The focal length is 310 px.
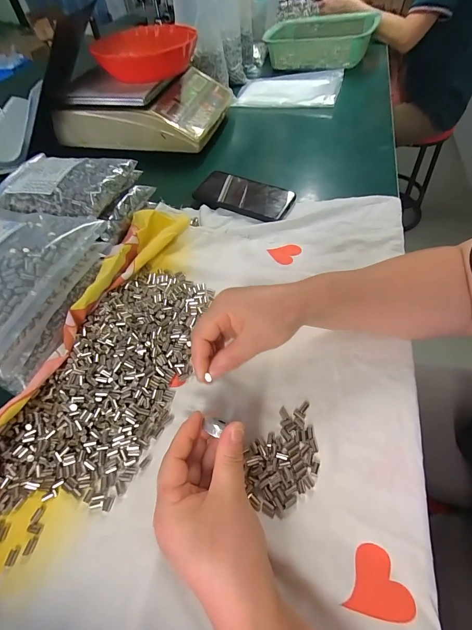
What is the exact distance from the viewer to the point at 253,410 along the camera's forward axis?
11.87 inches

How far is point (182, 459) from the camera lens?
22.2 cm

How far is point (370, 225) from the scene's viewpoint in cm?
45.7

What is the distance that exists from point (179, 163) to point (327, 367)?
1.771 ft

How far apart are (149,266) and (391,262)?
0.310m

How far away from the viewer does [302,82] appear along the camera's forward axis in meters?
0.787

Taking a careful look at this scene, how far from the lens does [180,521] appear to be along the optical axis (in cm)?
19.5

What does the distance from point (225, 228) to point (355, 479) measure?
0.358m

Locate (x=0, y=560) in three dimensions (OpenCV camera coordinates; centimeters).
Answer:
(-18.7, 19.6, 24.4)

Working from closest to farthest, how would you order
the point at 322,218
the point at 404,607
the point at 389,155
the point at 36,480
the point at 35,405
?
the point at 404,607
the point at 36,480
the point at 35,405
the point at 322,218
the point at 389,155

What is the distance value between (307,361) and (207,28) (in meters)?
0.851

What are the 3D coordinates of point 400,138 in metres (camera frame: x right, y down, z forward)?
(0.630, -0.674, 1.173)

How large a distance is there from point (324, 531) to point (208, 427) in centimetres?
12.3

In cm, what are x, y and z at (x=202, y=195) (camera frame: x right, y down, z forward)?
(-5.7, -20.1, 51.9)

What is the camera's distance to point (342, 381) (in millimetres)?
313

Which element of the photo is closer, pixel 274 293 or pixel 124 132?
pixel 274 293

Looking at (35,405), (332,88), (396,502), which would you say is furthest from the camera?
(332,88)

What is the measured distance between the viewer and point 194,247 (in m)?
0.447

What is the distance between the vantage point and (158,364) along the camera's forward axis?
33.3 cm

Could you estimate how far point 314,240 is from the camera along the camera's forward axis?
17.46 inches

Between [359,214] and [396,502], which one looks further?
[359,214]

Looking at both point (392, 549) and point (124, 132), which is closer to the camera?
point (392, 549)
